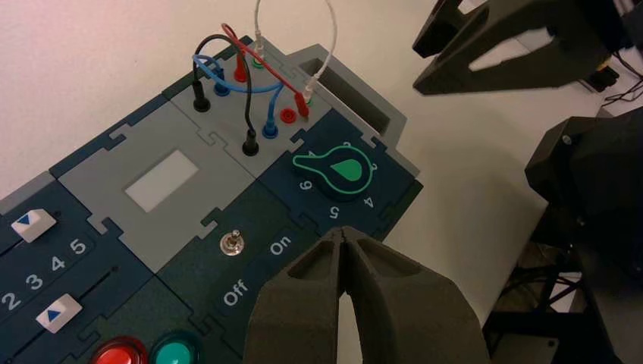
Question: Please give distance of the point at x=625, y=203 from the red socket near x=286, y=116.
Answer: Roughly 287 mm.

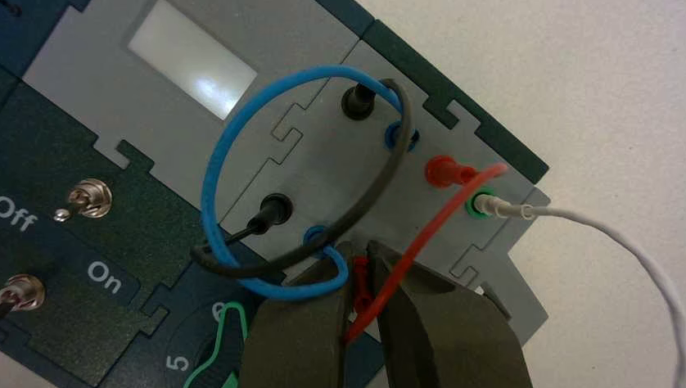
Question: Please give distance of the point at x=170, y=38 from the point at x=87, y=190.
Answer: Roughly 73 mm.

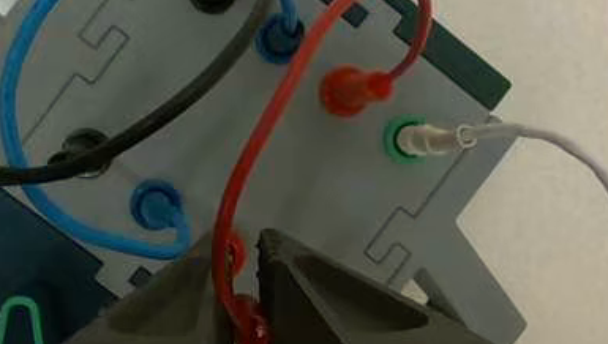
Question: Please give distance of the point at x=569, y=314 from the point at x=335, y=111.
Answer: Roughly 177 mm.

